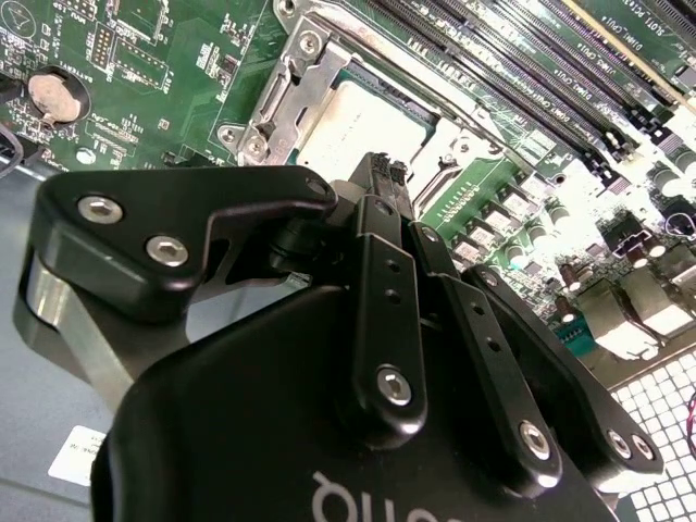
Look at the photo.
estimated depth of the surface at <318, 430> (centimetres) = 6.4
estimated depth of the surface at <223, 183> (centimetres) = 9.8
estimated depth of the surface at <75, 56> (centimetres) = 16.8
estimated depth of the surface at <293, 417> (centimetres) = 6.4
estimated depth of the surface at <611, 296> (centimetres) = 20.3
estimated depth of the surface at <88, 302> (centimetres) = 7.1
